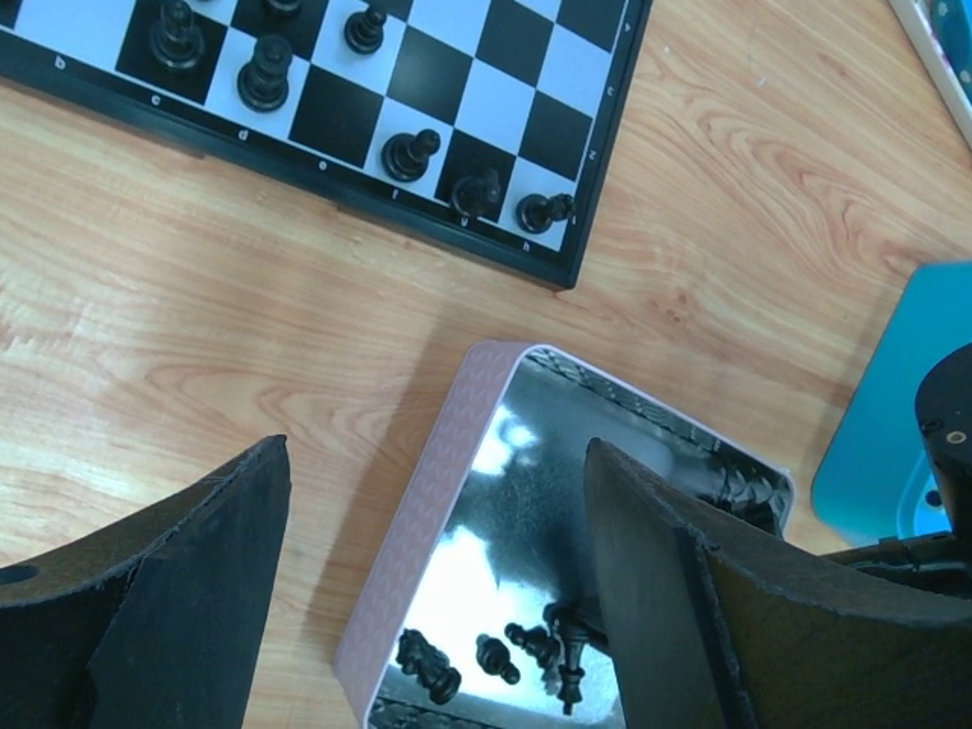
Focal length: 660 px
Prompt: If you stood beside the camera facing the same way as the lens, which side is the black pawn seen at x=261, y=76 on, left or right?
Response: left

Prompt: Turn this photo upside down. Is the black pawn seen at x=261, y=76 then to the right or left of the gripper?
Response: right

